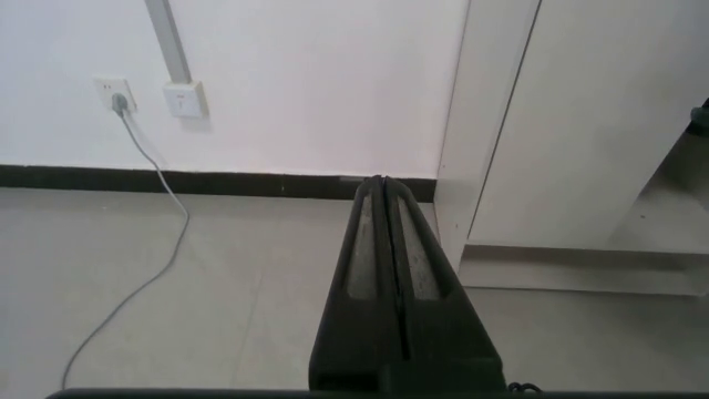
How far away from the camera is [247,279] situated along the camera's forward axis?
0.811 meters

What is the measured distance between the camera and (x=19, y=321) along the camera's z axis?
733 mm

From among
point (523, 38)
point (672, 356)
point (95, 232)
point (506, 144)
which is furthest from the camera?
point (95, 232)

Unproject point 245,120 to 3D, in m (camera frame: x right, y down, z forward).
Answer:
(-0.251, -0.204, 0.867)

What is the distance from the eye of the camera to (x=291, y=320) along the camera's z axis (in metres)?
0.742

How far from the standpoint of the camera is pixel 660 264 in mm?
834

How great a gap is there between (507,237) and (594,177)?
17.7 cm

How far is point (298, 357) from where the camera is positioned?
688 mm

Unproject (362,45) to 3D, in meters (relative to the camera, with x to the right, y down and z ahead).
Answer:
(0.027, -0.333, 0.753)

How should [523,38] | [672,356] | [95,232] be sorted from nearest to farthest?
1. [523,38]
2. [672,356]
3. [95,232]

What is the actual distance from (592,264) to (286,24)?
2.834 ft

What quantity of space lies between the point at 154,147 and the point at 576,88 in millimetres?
918

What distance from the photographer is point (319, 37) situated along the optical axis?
0.744 meters

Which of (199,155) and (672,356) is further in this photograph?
(199,155)

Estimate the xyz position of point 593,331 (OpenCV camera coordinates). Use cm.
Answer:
(50.8, 26.4, 74.4)

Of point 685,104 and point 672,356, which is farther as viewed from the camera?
point 672,356

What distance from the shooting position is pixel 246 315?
74.9 centimetres

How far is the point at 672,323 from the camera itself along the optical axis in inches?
30.10

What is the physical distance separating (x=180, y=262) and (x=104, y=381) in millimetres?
275

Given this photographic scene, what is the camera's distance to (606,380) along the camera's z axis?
26.44 inches

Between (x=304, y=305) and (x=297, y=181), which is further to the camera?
(x=297, y=181)

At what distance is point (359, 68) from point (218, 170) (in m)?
0.456

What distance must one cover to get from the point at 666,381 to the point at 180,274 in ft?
3.317
